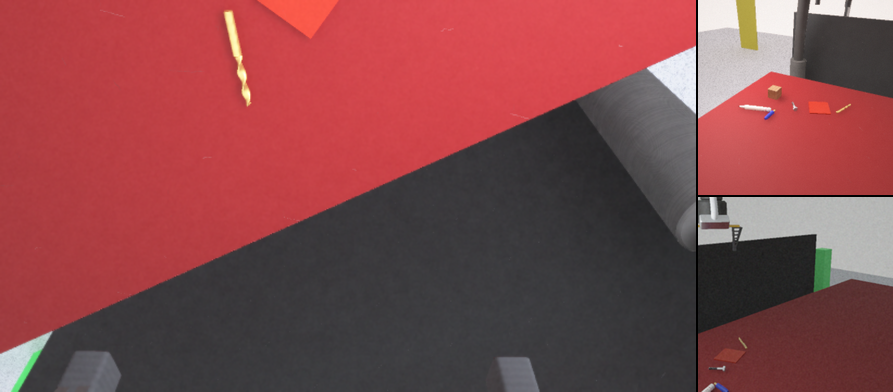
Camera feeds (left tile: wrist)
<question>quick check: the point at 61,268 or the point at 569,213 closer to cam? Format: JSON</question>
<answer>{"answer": "point at 61,268"}</answer>
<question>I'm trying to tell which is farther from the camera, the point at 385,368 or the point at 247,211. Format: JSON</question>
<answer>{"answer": "point at 385,368"}</answer>
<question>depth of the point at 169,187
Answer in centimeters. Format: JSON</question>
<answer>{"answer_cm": 47.0}</answer>
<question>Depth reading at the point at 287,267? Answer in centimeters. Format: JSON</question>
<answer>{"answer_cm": 93.5}</answer>
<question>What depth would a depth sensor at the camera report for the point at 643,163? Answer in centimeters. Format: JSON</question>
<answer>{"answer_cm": 52.1}</answer>
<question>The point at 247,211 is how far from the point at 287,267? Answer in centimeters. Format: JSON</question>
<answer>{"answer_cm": 46.5}</answer>
